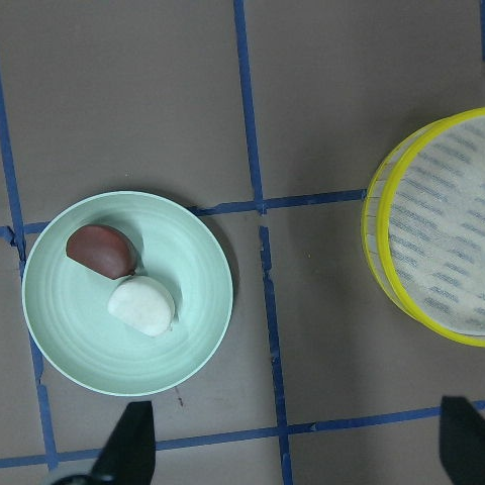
the pale green plate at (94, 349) along-axis offset from the jaw tips: 30.7 cm.
the pale green plate horizontal offset from tool tip: Left by 18.0 cm.
